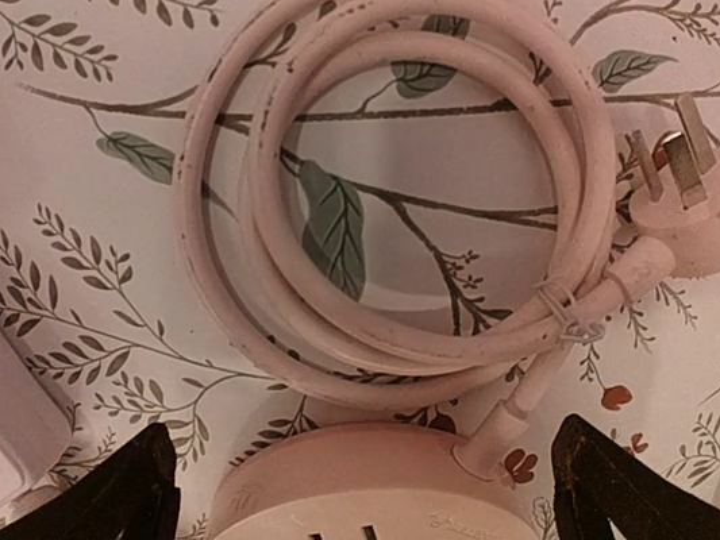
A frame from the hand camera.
1. Which vertical line of a 3x3 composition grid lies closer to the plug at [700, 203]: right or left?
Right.
2. If you had to nudge the plug into the gripper's reach, which direction, left or right, in the camera frame would you nudge it?
Left.
